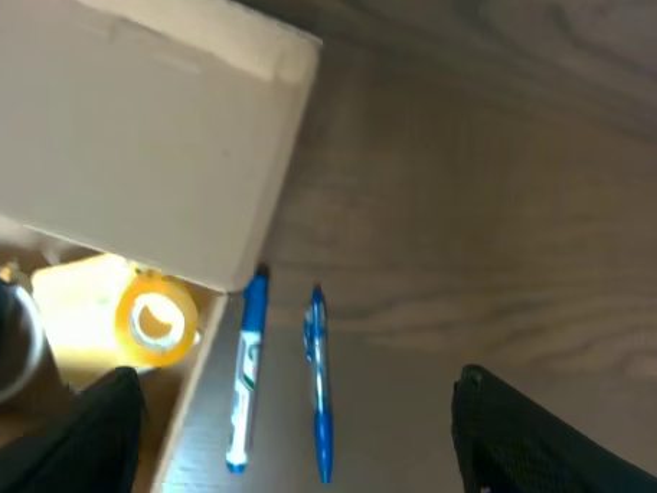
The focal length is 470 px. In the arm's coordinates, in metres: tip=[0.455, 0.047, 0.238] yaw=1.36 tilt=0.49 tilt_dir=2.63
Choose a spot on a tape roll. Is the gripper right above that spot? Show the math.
Tape roll: at (157, 309)
Going straight down, the gripper lands at: (245, 294)
Error right in the picture ≈ -0.057 m
Error up in the picture ≈ -0.006 m
Picture right, in the arm's axes = (cos(yaw), sin(yaw)) = (cos(1.36), sin(1.36)) = (0.209, 0.978)
Picture up, in the arm's axes = (-sin(yaw), cos(yaw)) = (-0.978, 0.209)
Move = error right · picture right + error up · picture up = -0.057 · (0.209, 0.978) + (-0.006) · (-0.978, 0.209) = (-0.006, -0.057) m
New position = tip + move = (0.455, 0.047) + (-0.006, -0.057) = (0.449, -0.010) m
Distance to move = √((-0.006)² + (-0.057)²) = 0.057 m
Lined up (within 0.02 m)? 0.057 ≥ 0.02, so no
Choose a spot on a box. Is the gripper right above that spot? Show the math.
Box: at (84, 117)
Going straight down, the gripper lands at: (245, 294)
Error right in the picture ≈ -0.089 m
Error up in the picture ≈ 0.102 m
Picture right, in the arm's axes = (cos(yaw), sin(yaw)) = (cos(1.36), sin(1.36)) = (0.209, 0.978)
Picture up, in the arm's axes = (-sin(yaw), cos(yaw)) = (-0.978, 0.209)
Move = error right · picture right + error up · picture up = -0.089 · (0.209, 0.978) + 0.102 · (-0.978, 0.209) = (-0.118, -0.066) m
New position = tip + move = (0.455, 0.047) + (-0.118, -0.066) = (0.337, -0.019) m
Distance to move = √((-0.118)² + (-0.066)²) = 0.135 m
Lined up (within 0.02 m)? 0.135 ≥ 0.02, so no
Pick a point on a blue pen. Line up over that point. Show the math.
Blue pen: at (314, 327)
Going straight down, the gripper lands at: (245, 294)
Error right in the picture ≈ 0.050 m
Error up in the picture ≈ -0.025 m
Picture right, in the arm's axes = (cos(yaw), sin(yaw)) = (cos(1.36), sin(1.36)) = (0.209, 0.978)
Picture up, in the arm's axes = (-sin(yaw), cos(yaw)) = (-0.978, 0.209)
Move = error right · picture right + error up · picture up = 0.050 · (0.209, 0.978) + (-0.025) · (-0.978, 0.209) = (0.035, 0.044) m
New position = tip + move = (0.455, 0.047) + (0.035, 0.044) = (0.490, 0.091) m
Distance to move = √(0.035² + 0.044²) = 0.056 m
Lined up already (within 0.02 m)? 0.056 ≥ 0.02, so no
